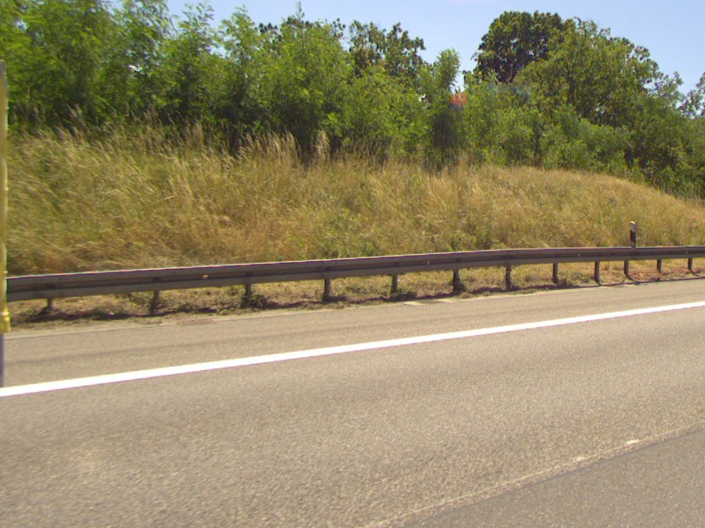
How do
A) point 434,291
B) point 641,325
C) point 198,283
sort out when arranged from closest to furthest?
point 641,325, point 198,283, point 434,291

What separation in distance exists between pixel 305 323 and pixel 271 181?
5.99 m

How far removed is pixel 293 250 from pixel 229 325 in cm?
389

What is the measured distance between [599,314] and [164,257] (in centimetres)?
723

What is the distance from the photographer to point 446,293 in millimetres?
12470

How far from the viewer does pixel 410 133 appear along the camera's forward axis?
66.2 feet

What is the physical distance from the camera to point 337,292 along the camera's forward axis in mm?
11688

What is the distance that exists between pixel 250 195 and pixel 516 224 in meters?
6.79

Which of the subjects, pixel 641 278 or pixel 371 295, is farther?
pixel 641 278

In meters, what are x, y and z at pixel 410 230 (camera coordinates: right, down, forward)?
(1.30, -0.72, 15.26)

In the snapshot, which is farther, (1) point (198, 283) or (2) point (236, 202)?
(2) point (236, 202)

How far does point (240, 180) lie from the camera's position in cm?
1431

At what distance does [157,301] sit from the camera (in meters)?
10.5

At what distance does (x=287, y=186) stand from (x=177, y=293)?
5.03 m

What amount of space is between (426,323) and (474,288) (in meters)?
3.79

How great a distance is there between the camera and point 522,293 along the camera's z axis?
12781 millimetres

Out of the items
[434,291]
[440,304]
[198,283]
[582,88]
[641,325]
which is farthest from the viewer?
[582,88]

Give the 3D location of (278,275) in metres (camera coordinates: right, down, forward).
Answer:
(-1.13, 0.17, 11.21)

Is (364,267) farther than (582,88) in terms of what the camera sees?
No

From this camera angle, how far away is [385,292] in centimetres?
1217

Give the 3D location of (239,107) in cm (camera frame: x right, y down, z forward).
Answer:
(-259, -349, 1642)

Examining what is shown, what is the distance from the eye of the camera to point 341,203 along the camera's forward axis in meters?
15.6

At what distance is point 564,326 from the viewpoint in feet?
29.5
